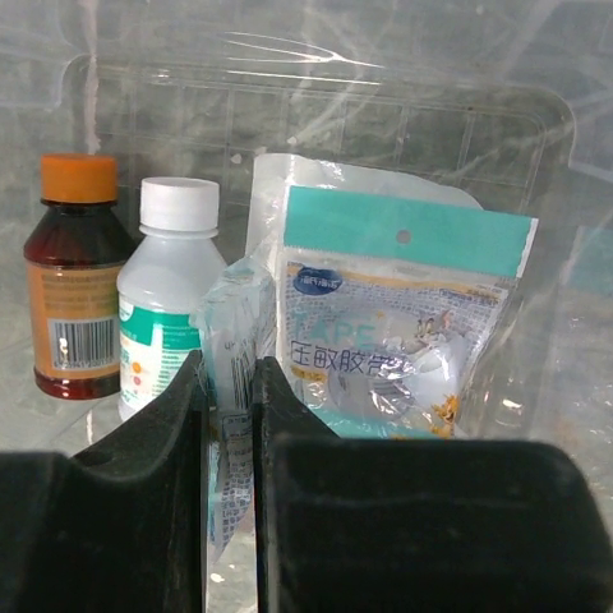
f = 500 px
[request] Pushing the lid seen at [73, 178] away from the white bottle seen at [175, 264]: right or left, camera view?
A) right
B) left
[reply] B
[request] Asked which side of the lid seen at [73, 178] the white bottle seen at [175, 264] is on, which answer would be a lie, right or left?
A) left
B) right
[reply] A
